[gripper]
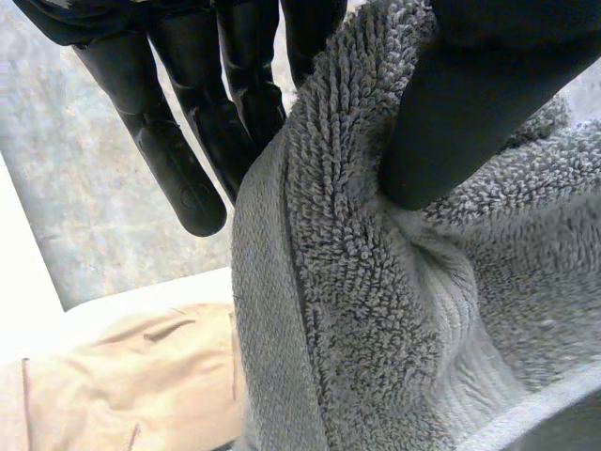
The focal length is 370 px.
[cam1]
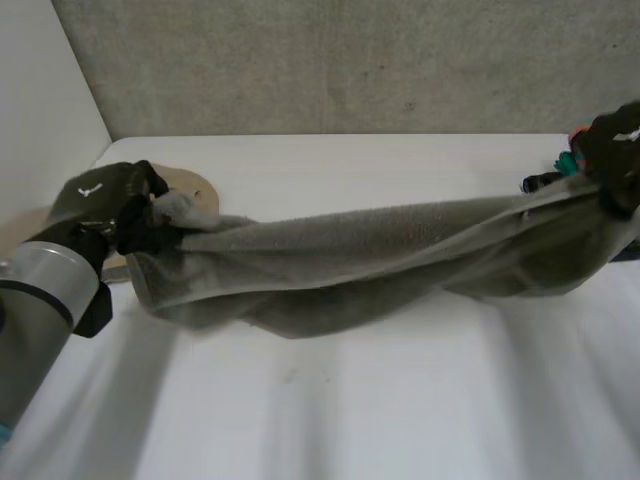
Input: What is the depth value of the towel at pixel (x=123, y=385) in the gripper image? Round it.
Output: 34 cm
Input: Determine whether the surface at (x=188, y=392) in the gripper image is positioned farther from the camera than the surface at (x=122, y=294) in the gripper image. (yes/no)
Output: no
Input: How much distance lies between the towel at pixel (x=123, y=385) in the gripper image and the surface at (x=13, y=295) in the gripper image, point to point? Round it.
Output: 38 cm
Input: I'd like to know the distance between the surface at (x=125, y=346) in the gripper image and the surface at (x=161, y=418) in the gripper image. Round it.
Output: 8 cm
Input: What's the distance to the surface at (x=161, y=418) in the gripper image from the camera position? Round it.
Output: 32 cm
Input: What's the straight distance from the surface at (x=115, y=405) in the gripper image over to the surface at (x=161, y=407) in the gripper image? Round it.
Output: 4 cm
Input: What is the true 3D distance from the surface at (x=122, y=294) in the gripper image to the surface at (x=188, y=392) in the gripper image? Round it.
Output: 43 cm
